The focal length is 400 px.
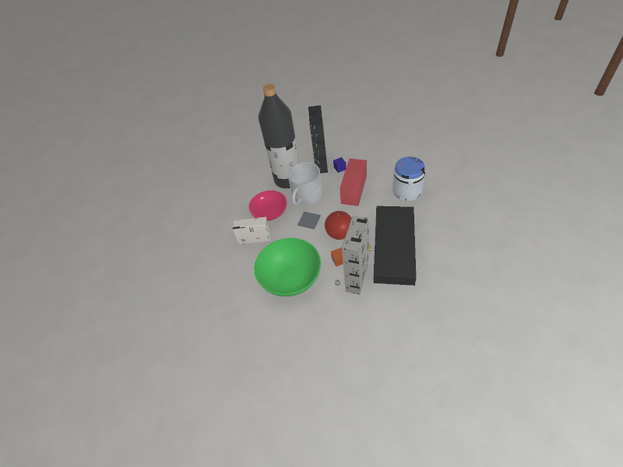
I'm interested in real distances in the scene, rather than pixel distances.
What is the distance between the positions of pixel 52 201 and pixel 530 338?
140.4 cm

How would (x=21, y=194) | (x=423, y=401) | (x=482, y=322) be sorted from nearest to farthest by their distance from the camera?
(x=423, y=401) < (x=482, y=322) < (x=21, y=194)

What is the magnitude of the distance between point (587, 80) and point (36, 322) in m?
1.840

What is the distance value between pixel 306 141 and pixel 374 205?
1.197ft

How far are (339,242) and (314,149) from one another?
0.291 metres

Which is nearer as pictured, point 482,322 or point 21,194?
point 482,322

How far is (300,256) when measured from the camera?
1017mm

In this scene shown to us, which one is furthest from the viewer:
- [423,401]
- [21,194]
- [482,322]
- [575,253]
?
[21,194]

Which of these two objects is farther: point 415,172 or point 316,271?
point 415,172

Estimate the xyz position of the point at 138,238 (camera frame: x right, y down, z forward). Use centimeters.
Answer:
(-49.6, 1.4, 113.8)

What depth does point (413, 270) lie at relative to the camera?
93.4 centimetres

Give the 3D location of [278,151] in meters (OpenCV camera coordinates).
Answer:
(-0.090, -0.225, 1.086)

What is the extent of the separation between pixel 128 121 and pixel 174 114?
0.585ft

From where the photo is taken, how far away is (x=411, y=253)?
0.964 metres

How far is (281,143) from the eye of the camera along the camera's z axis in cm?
106.7

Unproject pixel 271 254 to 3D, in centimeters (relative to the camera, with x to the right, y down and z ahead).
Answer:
(-10.2, 5.2, 101.1)

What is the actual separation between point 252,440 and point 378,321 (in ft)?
1.185

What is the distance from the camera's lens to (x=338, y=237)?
40.22 inches

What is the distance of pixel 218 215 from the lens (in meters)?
1.159

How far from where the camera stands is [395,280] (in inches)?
37.11

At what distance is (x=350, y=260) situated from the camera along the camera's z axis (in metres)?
0.844

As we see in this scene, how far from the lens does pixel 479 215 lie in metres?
1.059

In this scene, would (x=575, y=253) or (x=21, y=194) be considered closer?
(x=575, y=253)
